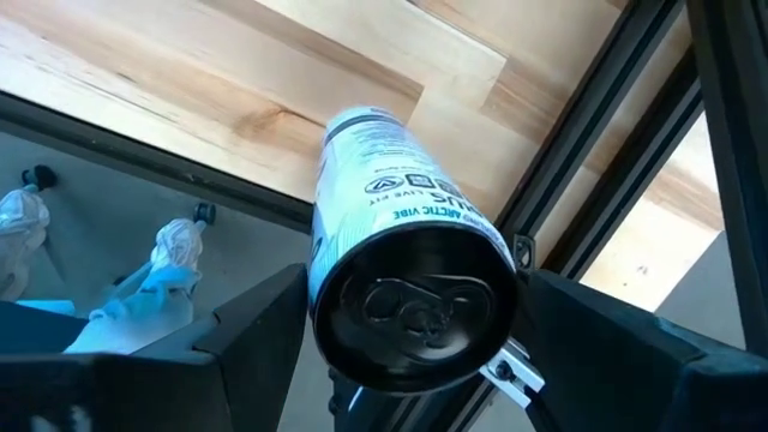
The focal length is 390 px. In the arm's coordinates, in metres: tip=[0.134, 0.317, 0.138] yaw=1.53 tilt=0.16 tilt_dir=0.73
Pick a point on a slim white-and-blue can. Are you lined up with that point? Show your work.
Slim white-and-blue can: pixel (396, 204)
Where the gripper would land: (427, 282)
Gap right in the image ≈ -0.009 m
Gap up in the image ≈ 0.025 m
Image right, in the arm's axes = (cos(yaw), sin(yaw)) = (cos(1.53), sin(1.53)) = (0.041, 0.999)
Image up, in the arm's axes = (-sin(yaw), cos(yaw)) = (-0.999, 0.041)
Move = gap right × image right + gap up × image up = -0.009 × (0.041, 0.999) + 0.025 × (-0.999, 0.041) = (-0.025, -0.008) m
Goal = tip + move = (0.134, 0.317) + (-0.025, -0.008) = (0.109, 0.309) m
Distance to move = √((-0.025)² + (-0.008)²) = 0.026 m
Lined up (within 0.02 m)? 0.026 ≥ 0.02, so no
